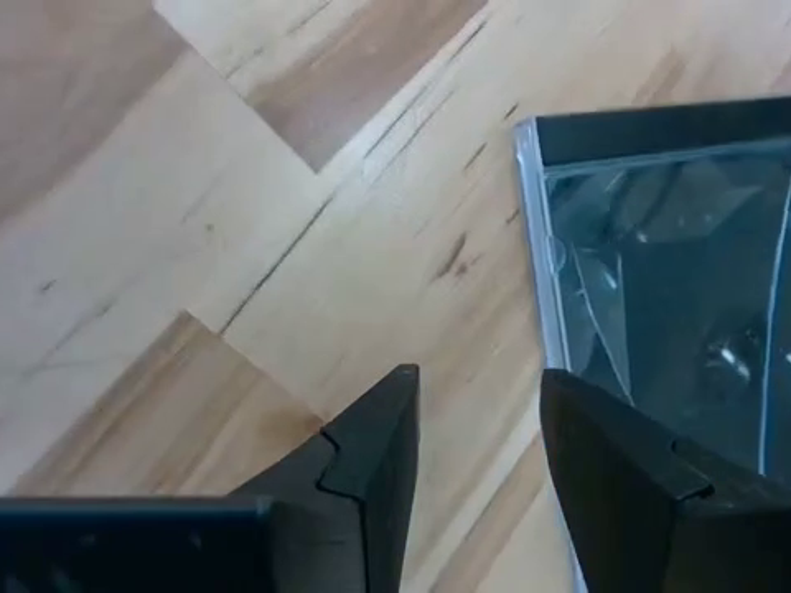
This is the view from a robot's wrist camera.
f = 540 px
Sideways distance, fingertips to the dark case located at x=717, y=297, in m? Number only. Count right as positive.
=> 0.075
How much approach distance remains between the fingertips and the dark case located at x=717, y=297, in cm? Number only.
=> 5.9
